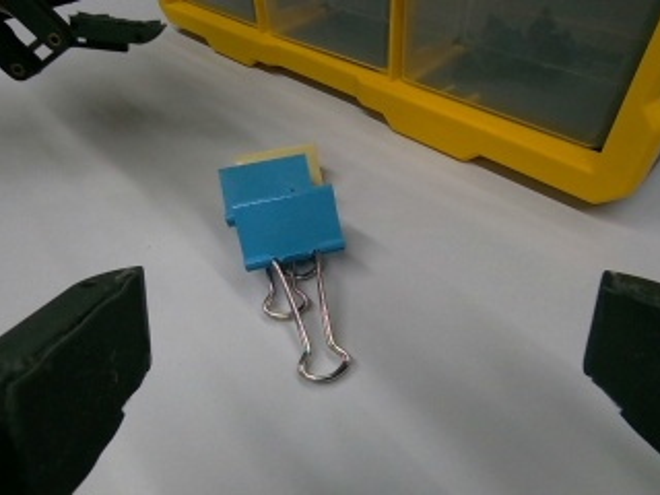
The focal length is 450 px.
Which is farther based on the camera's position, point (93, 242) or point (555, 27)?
point (93, 242)

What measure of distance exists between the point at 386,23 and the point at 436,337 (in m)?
0.172

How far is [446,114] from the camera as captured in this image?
0.758 feet

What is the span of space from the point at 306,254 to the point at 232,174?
2.15 inches

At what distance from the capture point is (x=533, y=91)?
207mm

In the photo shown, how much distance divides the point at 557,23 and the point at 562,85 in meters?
0.026

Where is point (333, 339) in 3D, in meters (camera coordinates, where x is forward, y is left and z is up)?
(0.167, -0.001, -0.034)

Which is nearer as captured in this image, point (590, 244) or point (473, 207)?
point (590, 244)

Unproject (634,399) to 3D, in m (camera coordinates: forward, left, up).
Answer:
(0.079, -0.053, -0.027)

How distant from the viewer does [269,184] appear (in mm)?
203

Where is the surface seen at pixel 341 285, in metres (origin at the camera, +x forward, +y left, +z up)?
(0.188, -0.005, -0.016)

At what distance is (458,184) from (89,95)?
10.89 inches

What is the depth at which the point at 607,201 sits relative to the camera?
21.2 cm

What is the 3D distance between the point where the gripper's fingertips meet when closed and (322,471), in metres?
0.068

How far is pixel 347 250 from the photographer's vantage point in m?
0.202

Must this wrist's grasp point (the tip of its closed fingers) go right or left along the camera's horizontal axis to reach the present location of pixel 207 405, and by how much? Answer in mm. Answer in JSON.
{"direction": "left", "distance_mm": 49}

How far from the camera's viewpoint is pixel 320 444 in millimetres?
143

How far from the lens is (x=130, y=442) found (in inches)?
5.83

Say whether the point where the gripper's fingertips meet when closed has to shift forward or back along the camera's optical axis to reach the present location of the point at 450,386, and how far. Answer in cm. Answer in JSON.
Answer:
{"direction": "forward", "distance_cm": 4.2}

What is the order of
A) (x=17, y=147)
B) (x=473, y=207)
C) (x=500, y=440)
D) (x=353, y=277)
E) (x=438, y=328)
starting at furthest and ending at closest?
(x=17, y=147)
(x=473, y=207)
(x=353, y=277)
(x=438, y=328)
(x=500, y=440)

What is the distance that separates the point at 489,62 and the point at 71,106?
0.932ft

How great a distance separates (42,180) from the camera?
0.846 ft

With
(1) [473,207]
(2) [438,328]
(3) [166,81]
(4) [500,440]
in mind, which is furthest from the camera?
(3) [166,81]

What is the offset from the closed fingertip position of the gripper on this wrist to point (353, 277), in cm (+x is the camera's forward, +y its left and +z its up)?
(7.8, -0.3, -0.6)

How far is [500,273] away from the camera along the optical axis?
187 mm

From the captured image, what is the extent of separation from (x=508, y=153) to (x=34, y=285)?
0.753 feet
